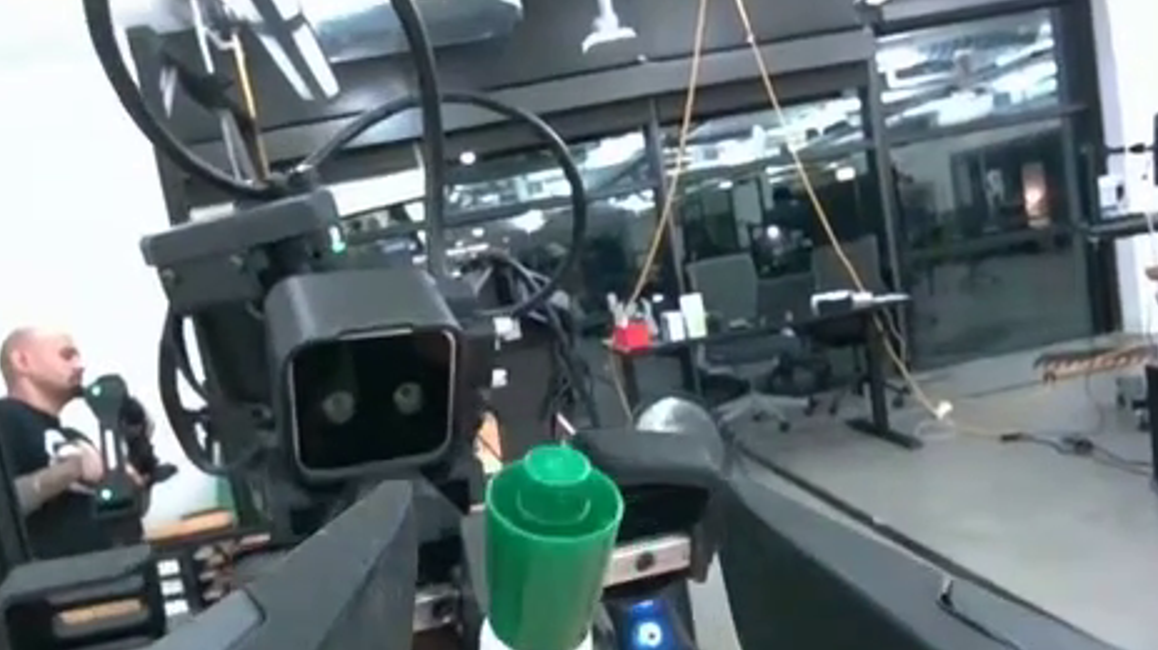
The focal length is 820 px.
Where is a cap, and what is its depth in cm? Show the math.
Position in the image: (553, 503)
Edges: (488, 551), (611, 551)
Size in pixels = 611 - 488 = 123 px
Real size ~ 1.6 cm
Depth = focal length * real size / size in pixels = 820 * 1.6 / 123 = 10.7 cm
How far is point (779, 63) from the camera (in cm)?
455.8
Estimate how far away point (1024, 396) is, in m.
4.69
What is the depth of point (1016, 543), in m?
2.94
